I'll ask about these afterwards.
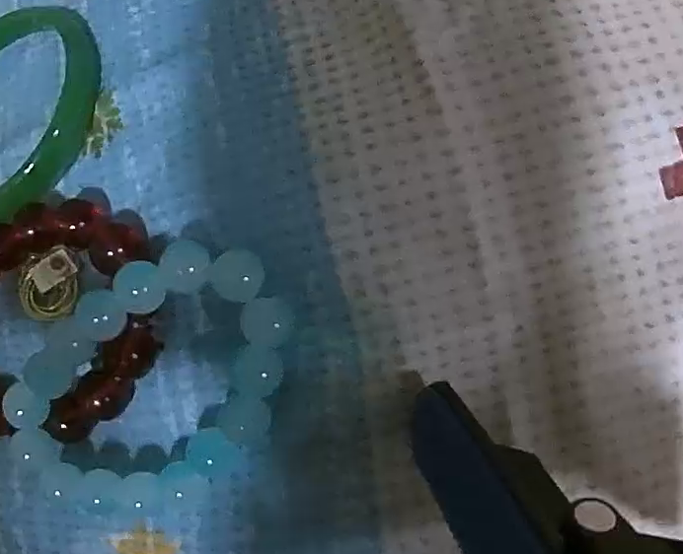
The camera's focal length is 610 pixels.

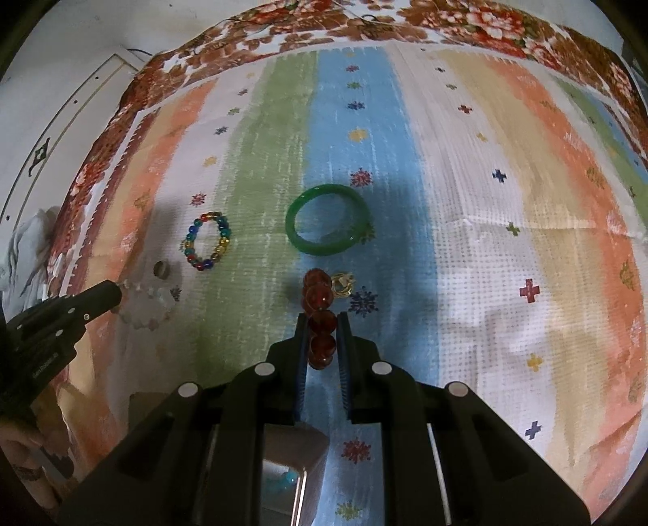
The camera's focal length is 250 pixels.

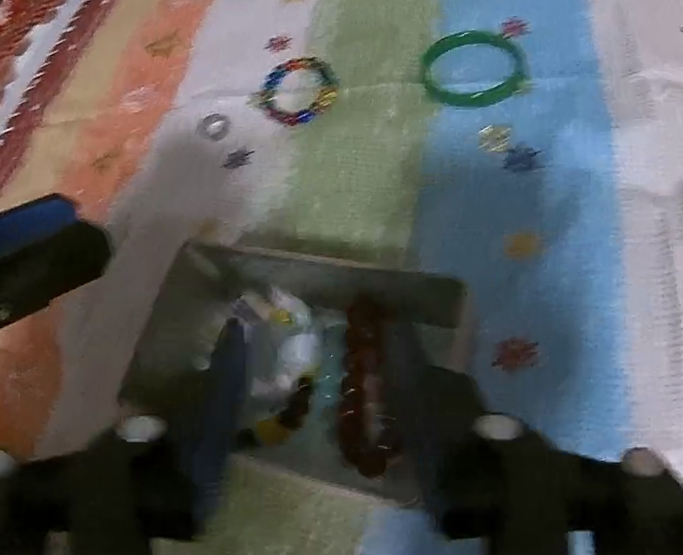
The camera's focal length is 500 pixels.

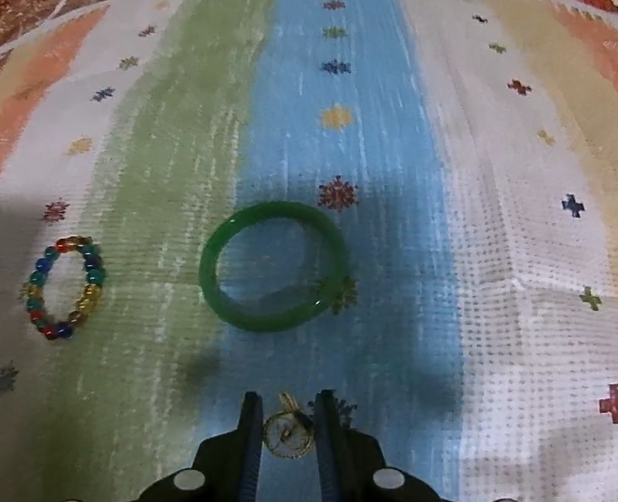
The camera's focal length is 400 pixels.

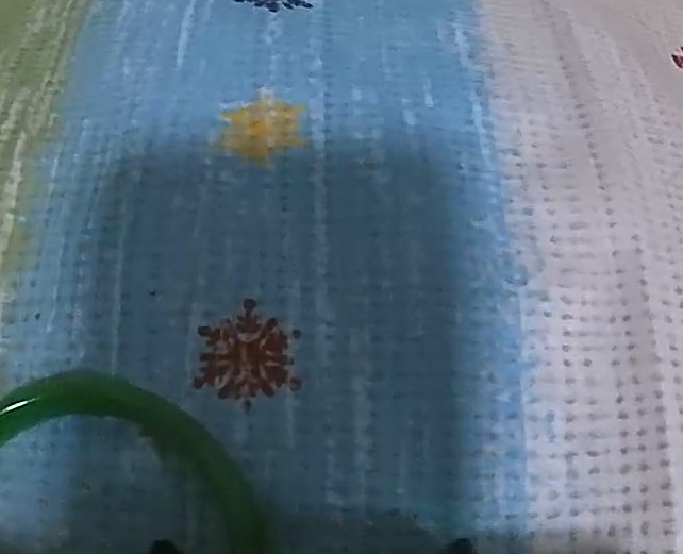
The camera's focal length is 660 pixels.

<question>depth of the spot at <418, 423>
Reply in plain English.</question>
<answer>The camera's distance to the spot at <418, 423> comes out to 0.128 metres.</answer>
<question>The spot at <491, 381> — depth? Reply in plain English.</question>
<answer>The z-distance from the camera to the spot at <491, 381> is 0.133 metres.</answer>
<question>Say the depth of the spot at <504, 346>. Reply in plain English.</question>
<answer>The distance between the lens and the spot at <504, 346> is 0.137 metres.</answer>
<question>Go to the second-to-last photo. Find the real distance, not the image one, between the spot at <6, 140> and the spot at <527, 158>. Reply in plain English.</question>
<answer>The direct distance between the spot at <6, 140> and the spot at <527, 158> works out to 0.440 metres.</answer>
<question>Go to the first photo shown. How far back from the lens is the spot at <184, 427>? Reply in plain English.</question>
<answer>The estimated depth of the spot at <184, 427> from the camera is 0.135 metres.</answer>
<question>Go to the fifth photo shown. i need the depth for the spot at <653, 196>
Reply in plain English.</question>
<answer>From where the picture was taken, the spot at <653, 196> is about 0.163 metres away.</answer>
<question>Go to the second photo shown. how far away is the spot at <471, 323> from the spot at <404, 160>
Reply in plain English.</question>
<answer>From the spot at <404, 160> to the spot at <471, 323> it is 0.165 metres.</answer>
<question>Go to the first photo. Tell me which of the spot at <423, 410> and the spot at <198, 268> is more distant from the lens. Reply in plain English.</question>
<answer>As for the spot at <423, 410> and the spot at <198, 268>, the farther away is the spot at <198, 268>.</answer>
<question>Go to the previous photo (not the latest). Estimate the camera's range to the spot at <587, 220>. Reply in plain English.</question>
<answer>The camera sees the spot at <587, 220> at a depth of 0.197 metres.</answer>
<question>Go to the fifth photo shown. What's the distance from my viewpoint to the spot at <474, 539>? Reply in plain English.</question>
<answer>Looking through the camera, the spot at <474, 539> is about 0.116 metres away.</answer>
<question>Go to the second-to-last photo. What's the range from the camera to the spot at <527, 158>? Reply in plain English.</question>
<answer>Looking through the camera, the spot at <527, 158> is about 0.222 metres away.</answer>
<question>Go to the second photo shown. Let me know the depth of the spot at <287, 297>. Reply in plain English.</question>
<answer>The depth of the spot at <287, 297> is 0.203 metres.</answer>
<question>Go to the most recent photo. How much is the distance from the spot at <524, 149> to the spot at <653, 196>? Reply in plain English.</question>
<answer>Between the spot at <524, 149> and the spot at <653, 196>, the distance is 0.037 metres.</answer>
